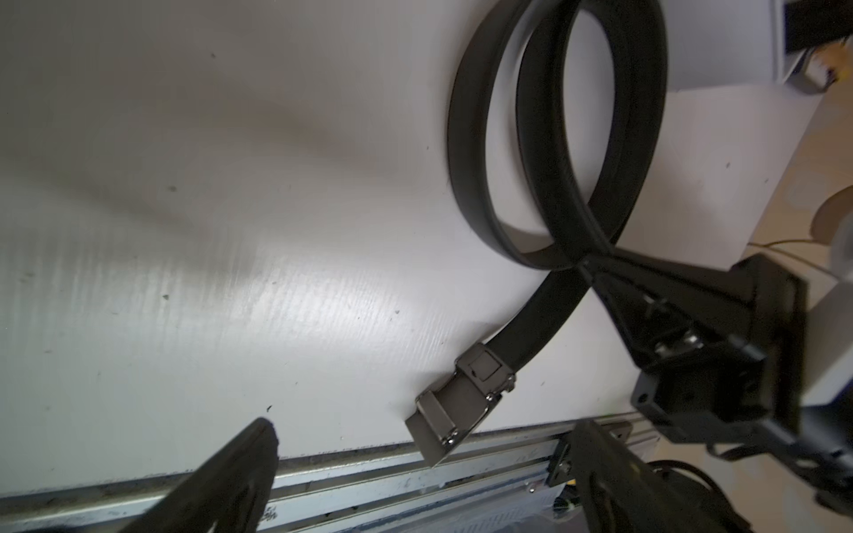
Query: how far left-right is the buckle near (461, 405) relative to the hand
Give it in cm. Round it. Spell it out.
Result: right: three centimetres
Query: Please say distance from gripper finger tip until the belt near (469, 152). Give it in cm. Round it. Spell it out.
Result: thirteen centimetres
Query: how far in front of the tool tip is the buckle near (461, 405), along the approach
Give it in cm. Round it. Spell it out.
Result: nine centimetres
